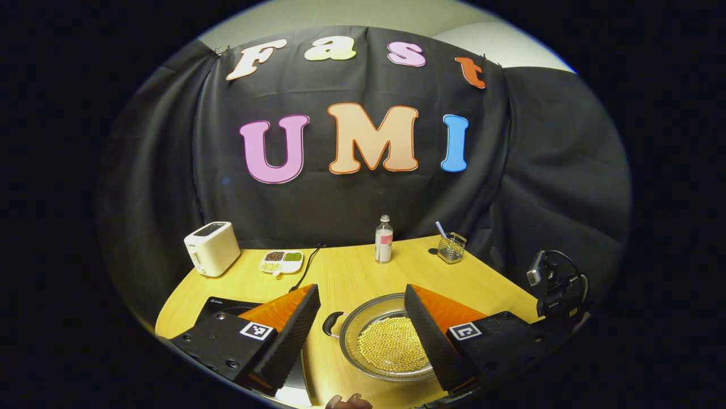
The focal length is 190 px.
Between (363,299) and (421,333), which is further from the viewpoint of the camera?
(363,299)

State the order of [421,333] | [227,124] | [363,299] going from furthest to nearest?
[227,124]
[363,299]
[421,333]

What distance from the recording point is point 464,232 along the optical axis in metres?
0.787

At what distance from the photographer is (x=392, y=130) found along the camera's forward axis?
0.600 m

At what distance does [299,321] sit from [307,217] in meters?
0.639

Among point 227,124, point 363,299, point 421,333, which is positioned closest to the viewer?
point 421,333

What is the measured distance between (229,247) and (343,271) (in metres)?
0.443

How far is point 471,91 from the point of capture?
54.6 centimetres

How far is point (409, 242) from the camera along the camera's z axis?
28.82 inches

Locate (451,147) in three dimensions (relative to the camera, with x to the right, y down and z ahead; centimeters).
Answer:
(36.2, -28.3, 63.8)

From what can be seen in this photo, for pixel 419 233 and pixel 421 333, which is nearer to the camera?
pixel 421 333

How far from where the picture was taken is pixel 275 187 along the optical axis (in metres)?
0.655

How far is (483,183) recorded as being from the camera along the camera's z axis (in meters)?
0.696

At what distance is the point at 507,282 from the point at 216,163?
1249mm

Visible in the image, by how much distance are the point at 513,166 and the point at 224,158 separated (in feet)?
4.245

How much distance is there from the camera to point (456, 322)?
2.98 inches

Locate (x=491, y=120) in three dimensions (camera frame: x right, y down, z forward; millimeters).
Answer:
(596, -463, 586)

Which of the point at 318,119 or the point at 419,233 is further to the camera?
the point at 419,233

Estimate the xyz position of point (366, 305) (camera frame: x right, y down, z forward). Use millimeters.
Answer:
(7, 212, 302)

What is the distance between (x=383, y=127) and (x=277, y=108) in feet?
1.390

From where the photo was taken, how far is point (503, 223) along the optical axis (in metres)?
0.723

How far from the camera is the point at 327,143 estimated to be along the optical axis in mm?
607

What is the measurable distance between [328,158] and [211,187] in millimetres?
576
